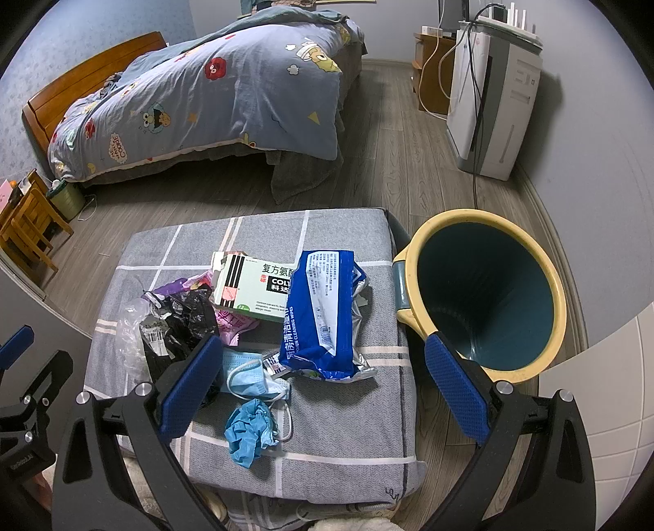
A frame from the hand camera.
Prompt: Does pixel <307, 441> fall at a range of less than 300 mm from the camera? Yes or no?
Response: Yes.

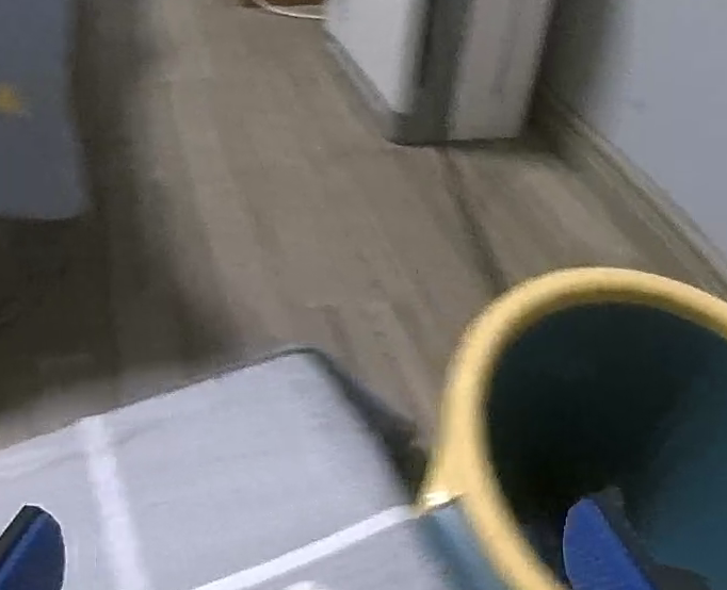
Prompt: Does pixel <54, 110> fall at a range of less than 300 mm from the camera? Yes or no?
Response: No.

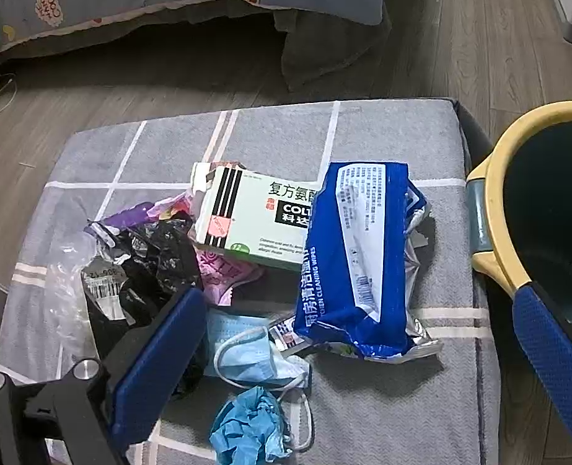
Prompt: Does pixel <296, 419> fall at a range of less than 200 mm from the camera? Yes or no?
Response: No.

